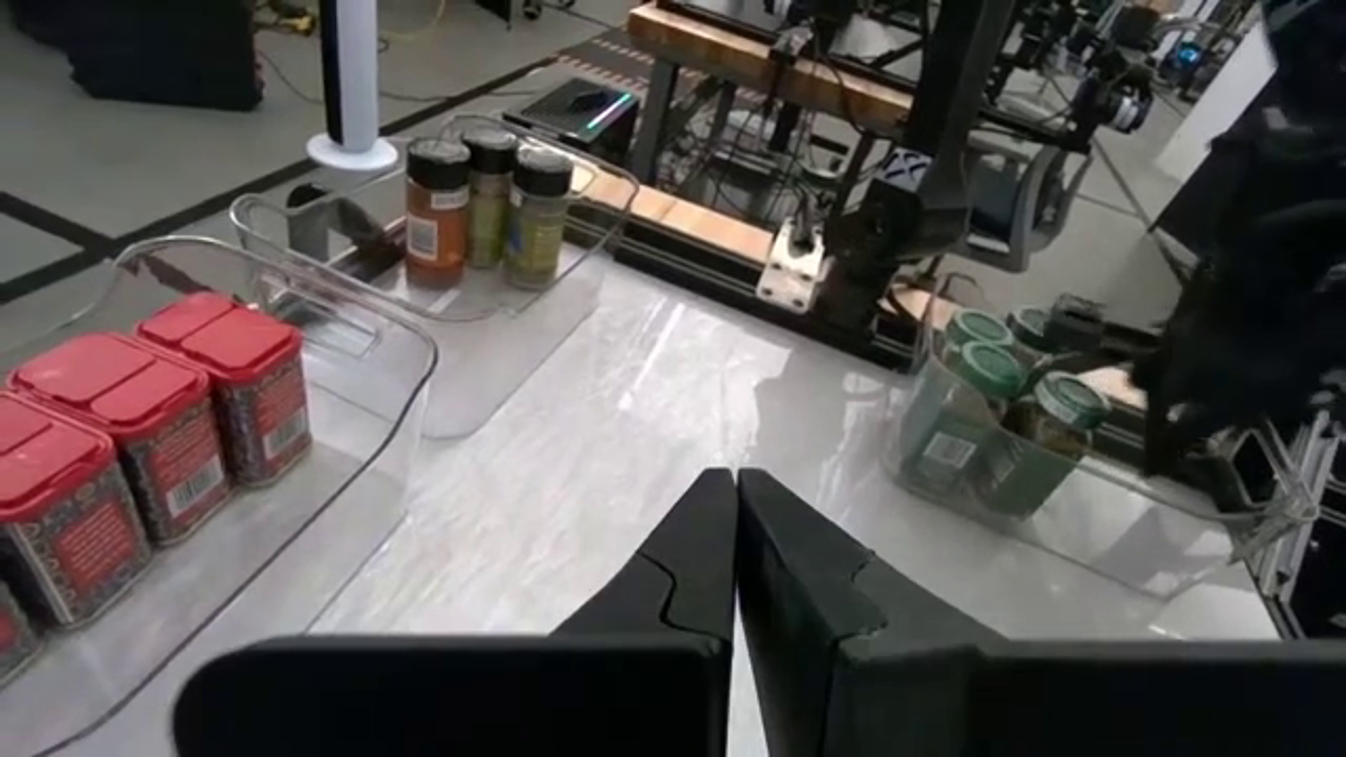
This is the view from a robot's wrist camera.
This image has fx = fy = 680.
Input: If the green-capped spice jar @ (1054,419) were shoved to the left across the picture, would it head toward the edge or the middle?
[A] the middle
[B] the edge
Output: [A]
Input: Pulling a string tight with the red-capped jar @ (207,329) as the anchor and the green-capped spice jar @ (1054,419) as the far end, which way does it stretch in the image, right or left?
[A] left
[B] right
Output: [B]
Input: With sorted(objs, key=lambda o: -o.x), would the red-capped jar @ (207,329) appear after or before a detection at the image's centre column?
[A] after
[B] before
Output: [A]
